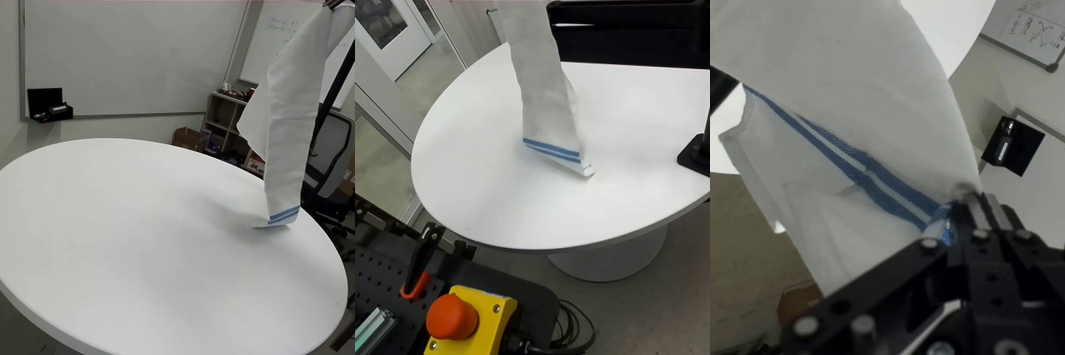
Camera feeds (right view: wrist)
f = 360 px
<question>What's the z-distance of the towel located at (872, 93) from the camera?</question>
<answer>180 mm</answer>
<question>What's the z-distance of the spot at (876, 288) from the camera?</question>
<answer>100 mm</answer>
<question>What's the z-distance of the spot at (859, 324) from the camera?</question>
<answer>88 mm</answer>
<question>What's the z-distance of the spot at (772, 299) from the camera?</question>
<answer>2268 mm</answer>
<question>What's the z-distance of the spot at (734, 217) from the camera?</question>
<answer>1734 mm</answer>
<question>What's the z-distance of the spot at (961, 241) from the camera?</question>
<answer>131 mm</answer>
